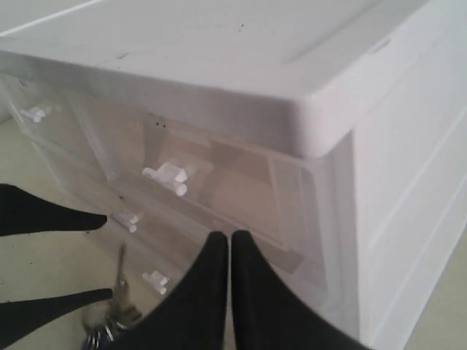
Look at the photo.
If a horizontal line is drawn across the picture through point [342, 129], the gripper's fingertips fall below it.
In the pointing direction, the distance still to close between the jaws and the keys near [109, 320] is 14 cm.
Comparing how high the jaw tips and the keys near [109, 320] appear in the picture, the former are higher.
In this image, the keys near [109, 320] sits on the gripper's left.
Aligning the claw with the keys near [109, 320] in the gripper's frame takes 10 cm left and 16 cm down.
